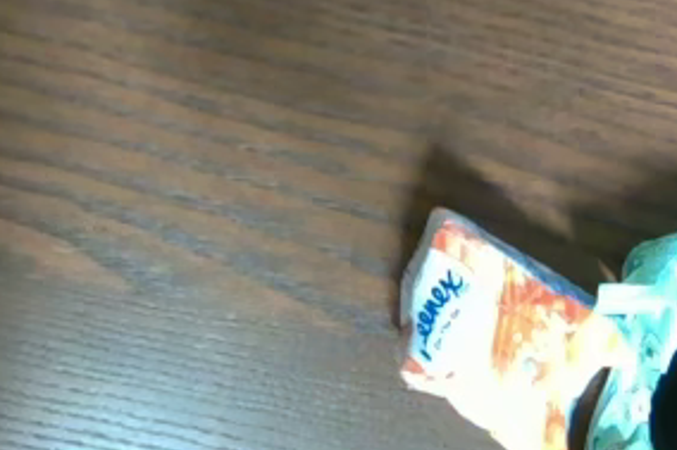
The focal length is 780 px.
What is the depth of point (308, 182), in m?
0.260
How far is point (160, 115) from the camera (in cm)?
26.1
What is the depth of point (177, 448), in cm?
25.1
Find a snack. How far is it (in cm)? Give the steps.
Position in the image: (508, 341)
Endpoints: (403, 284), (580, 392)
Apparent size = √((580 - 403)² + (392 - 284)²) = 207 px
Physical size ≈ 5.7 cm
Depth = focal length × physical size / apparent size = 780 × 5.7 / 207 = 21.5 cm
